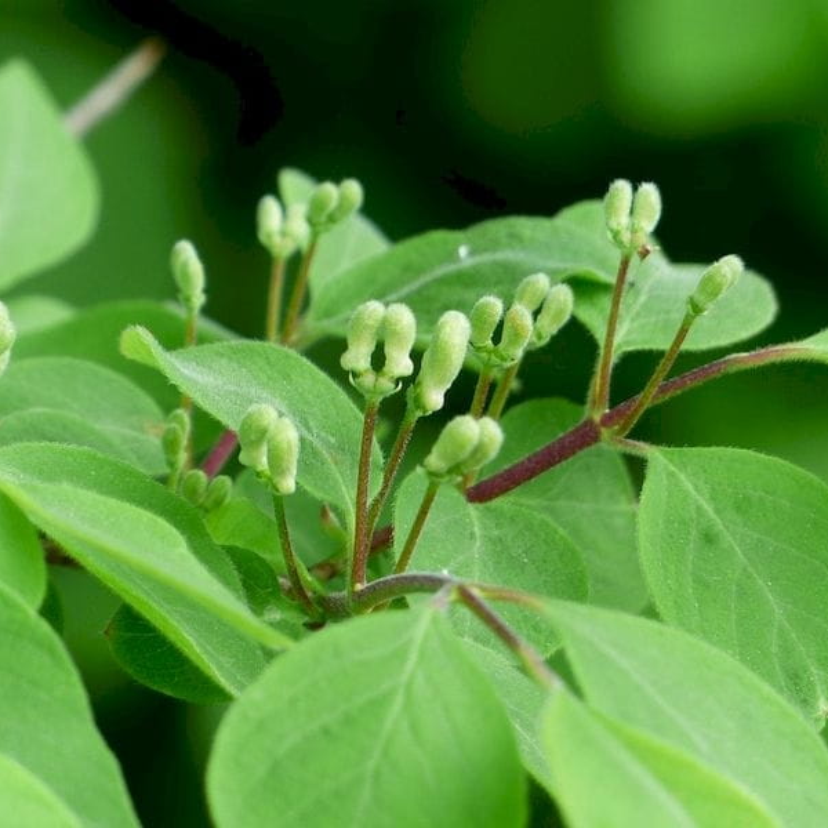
Input: Do you know how wide the pale green bud at (442, 362) is (cm)? Digits only.
Output: 0.4
Input: Compute the real length of the green stem at (363, 497). Use cm. Digits only.
Output: 1.9
Input: If I'm looking through this camera, how far away is the pale green bud at (442, 362) (cm)? Digits only.
Output: 24.0
Input: Would you mind estimating how wide the green stem at (363, 497) is (cm)? Digits only.
Output: 0.1
Input: Compute the norm of the vector from the green leaf at (460, 269) to the pale green bud at (442, 362). Use cm. Digits only.
Output: 6.0
